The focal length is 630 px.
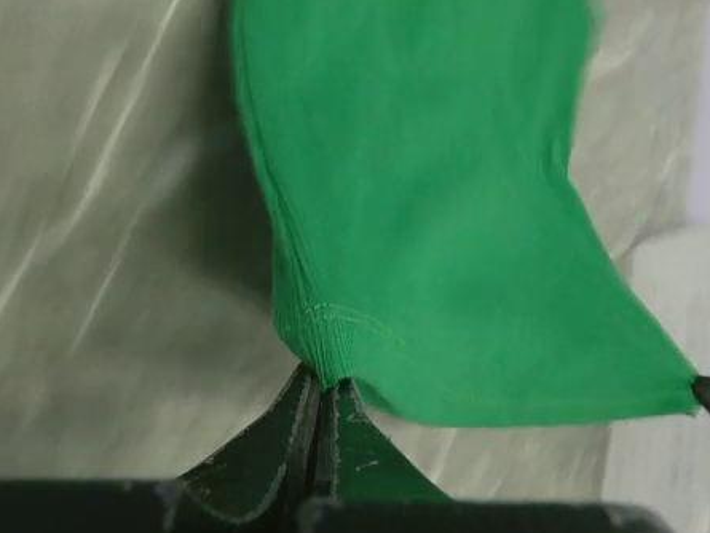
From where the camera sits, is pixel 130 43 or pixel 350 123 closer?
pixel 130 43

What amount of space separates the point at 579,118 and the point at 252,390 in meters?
0.396

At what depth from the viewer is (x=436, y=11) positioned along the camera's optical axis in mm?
360

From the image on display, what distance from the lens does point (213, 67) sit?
269mm

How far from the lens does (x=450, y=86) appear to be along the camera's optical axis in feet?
1.214

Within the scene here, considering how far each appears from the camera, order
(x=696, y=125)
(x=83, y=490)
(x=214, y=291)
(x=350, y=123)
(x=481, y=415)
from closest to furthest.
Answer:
(x=83, y=490)
(x=214, y=291)
(x=350, y=123)
(x=481, y=415)
(x=696, y=125)

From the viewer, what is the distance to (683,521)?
539mm

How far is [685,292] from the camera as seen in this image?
1.908 feet

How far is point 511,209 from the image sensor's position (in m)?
0.408

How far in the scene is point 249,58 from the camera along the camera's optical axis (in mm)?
274

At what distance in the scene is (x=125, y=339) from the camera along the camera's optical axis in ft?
0.793

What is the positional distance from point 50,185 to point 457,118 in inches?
9.21

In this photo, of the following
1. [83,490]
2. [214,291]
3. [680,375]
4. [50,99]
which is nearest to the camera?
[83,490]

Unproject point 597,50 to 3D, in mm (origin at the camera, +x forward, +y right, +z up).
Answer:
(564, 215, 192)

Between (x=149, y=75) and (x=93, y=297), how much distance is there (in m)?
0.089

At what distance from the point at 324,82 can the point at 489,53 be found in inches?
5.83

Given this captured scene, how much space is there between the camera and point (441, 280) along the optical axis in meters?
0.352

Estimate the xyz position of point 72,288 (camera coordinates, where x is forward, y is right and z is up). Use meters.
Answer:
(0.226, -0.103, -0.008)

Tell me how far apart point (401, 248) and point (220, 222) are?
10.1 centimetres

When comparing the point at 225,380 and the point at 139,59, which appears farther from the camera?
the point at 225,380

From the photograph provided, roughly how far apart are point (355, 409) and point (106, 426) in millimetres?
162

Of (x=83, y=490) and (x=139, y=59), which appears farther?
(x=139, y=59)

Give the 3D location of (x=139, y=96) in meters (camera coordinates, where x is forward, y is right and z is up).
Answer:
(0.244, -0.083, 0.066)
